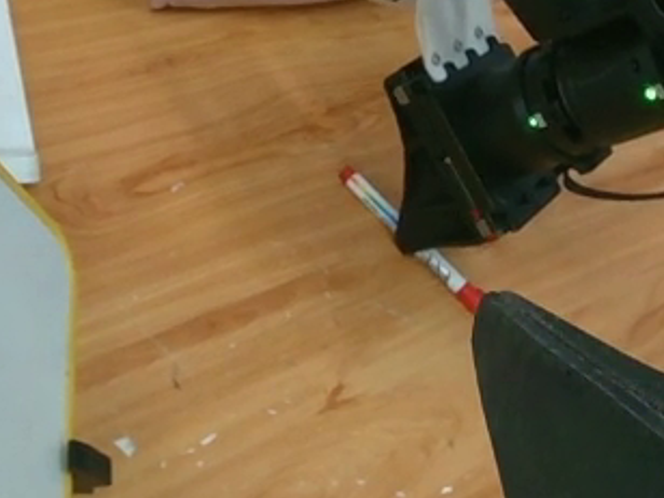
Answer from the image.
I want to know how far the surface at (320, 136) is from the camera. [m] Number only.
=> 0.597
Depth reading at the surface at (233, 20), in m? Number only.
=> 0.627
the surface at (123, 212) vs the surface at (619, 70), which is further away
=> surface at (123, 212)
